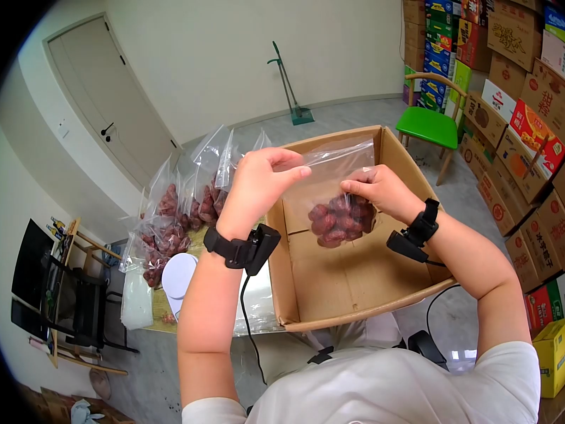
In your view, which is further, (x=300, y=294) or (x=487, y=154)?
(x=487, y=154)

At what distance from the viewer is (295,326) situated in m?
0.294

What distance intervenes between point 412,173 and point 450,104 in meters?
1.735

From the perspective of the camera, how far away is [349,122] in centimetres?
179.3

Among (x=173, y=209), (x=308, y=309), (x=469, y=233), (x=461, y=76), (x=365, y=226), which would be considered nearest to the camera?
(x=469, y=233)

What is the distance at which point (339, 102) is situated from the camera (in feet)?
7.105

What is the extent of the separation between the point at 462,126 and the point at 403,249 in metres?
1.778

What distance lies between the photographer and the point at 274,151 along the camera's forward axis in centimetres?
26.2

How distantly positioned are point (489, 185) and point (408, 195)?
1.502 metres

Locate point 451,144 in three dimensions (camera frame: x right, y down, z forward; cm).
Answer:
(97.5, -41.6, 94.4)

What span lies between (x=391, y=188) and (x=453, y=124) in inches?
48.29

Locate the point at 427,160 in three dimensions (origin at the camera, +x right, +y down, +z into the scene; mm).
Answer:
(1163, -436, 1449)

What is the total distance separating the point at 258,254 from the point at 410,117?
1332 millimetres

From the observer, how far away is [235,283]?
27.2 centimetres

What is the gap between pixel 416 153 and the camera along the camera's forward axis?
1.545 meters

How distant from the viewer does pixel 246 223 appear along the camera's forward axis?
238 mm

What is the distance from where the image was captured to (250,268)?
293 mm

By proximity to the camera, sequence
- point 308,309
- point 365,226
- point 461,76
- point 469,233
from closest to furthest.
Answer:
1. point 469,233
2. point 365,226
3. point 308,309
4. point 461,76

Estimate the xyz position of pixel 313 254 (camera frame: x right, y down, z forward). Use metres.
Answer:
(0.072, 0.099, 0.499)

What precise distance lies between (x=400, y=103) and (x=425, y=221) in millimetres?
2390

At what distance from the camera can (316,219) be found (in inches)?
13.77

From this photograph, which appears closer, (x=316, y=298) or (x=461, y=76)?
(x=316, y=298)

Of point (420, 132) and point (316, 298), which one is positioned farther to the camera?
point (420, 132)
